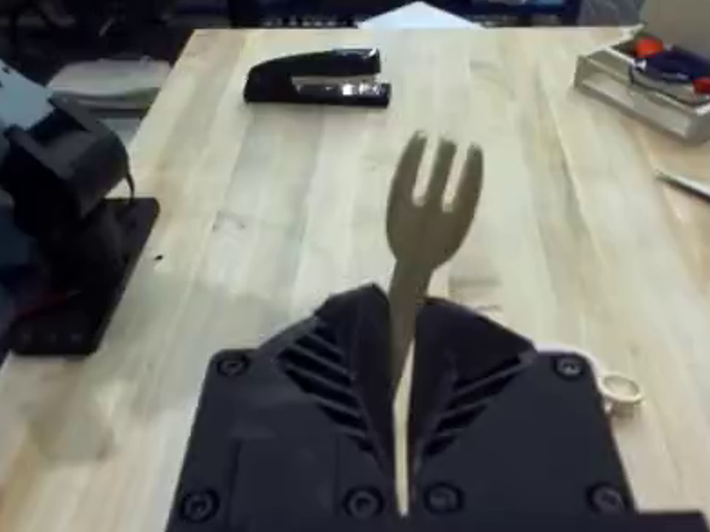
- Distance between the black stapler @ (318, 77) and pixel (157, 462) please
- 51.3 centimetres.
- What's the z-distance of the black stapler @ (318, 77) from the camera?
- 81.6 centimetres.
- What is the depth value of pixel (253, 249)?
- 63.2 centimetres.
